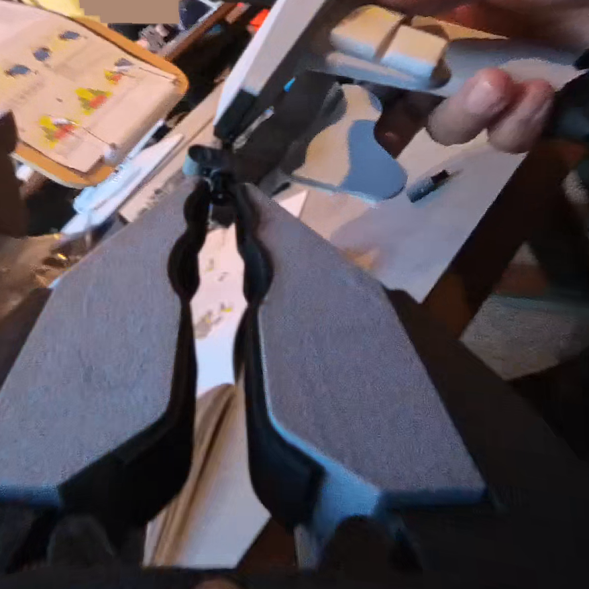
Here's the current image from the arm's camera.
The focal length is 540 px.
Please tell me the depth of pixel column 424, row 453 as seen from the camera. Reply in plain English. Pixel column 424, row 453 appears at a camera distance of 0.074 m.
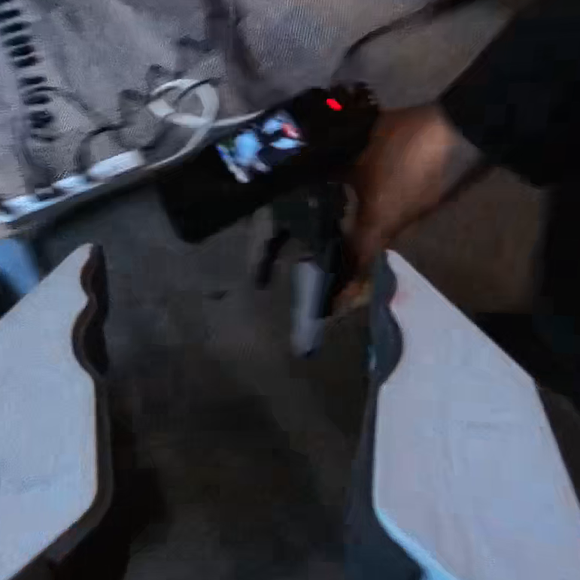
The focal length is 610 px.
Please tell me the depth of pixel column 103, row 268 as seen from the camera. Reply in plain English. Pixel column 103, row 268 appears at a camera distance of 0.124 m.
